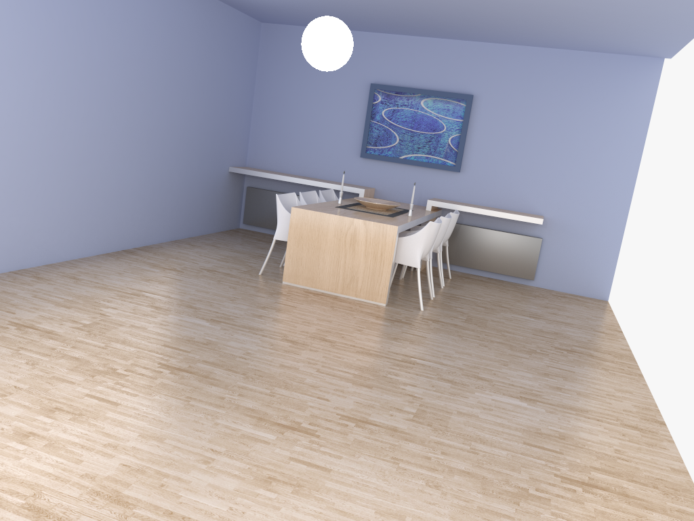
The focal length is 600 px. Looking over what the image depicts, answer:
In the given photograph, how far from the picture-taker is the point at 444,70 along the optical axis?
7.12 m

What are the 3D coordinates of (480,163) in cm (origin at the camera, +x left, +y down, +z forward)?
(-159, -116, 714)

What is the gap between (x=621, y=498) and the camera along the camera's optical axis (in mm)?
2659

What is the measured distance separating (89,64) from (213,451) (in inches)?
153

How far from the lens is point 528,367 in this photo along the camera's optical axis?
4.23 metres

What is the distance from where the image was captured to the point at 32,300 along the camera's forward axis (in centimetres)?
413

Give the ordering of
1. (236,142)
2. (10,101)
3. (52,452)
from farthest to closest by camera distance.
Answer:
(236,142) → (10,101) → (52,452)

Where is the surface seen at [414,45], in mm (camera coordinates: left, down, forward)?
(-807, -2566, 7189)

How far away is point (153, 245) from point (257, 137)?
233 cm

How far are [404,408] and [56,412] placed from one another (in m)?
1.72

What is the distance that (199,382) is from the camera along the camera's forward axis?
10.6 ft

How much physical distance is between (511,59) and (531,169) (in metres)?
1.28

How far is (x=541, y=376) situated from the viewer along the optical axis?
4078mm

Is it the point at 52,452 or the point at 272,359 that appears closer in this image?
the point at 52,452

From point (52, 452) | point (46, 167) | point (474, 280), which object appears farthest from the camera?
point (474, 280)

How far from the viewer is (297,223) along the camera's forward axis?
215 inches

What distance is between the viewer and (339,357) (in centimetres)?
389

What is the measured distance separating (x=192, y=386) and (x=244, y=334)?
0.93 metres

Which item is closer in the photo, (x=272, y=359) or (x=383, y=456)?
(x=383, y=456)

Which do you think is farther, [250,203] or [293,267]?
[250,203]

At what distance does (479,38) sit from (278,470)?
5.71m

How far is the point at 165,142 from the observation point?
631cm

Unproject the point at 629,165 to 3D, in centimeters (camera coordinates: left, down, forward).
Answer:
(-313, -105, 665)
